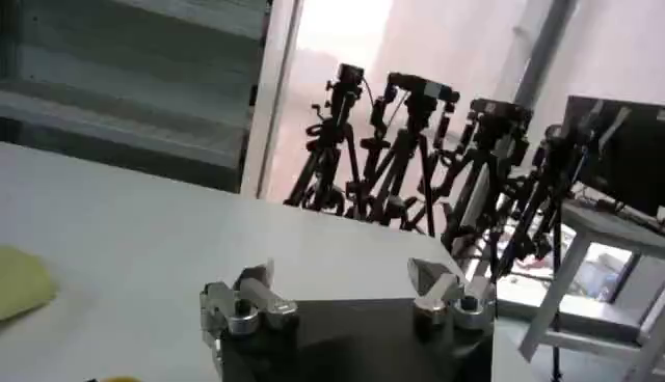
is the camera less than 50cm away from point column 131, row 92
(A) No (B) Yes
A
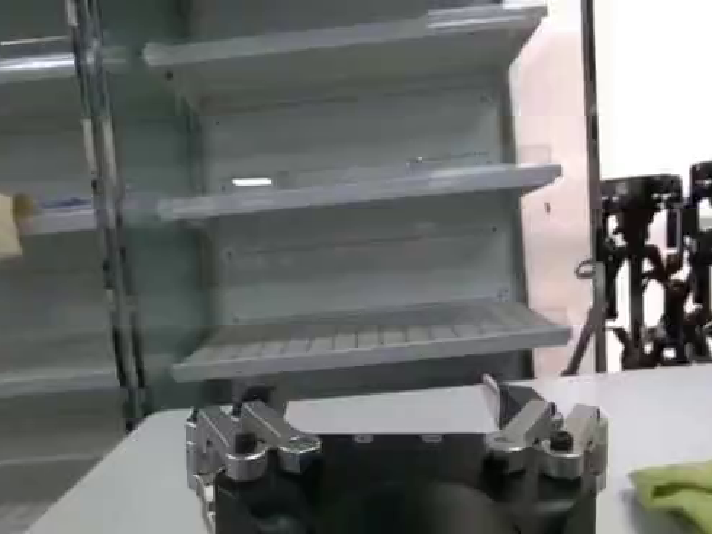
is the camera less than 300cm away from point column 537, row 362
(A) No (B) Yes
B
